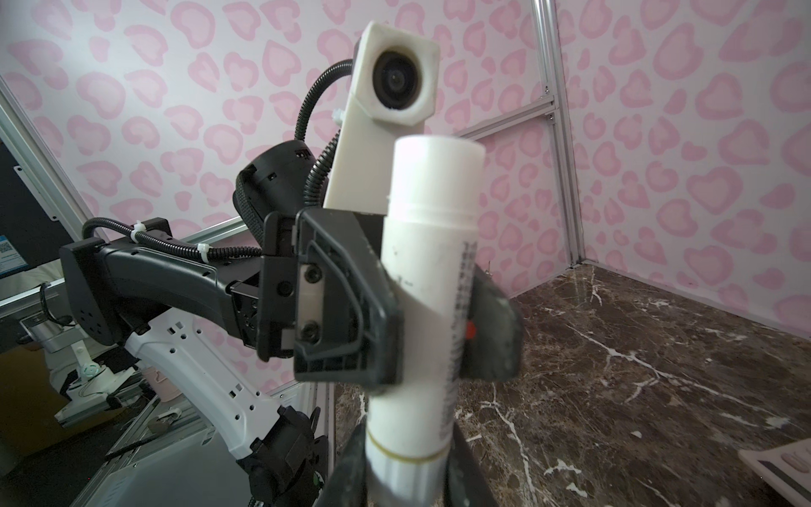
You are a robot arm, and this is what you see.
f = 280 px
the white glue stick seen at (429, 226) camera range: 7 cm
offset from gripper axis to the white glue stick seen at (429, 226): 1 cm to the right; 6 cm up
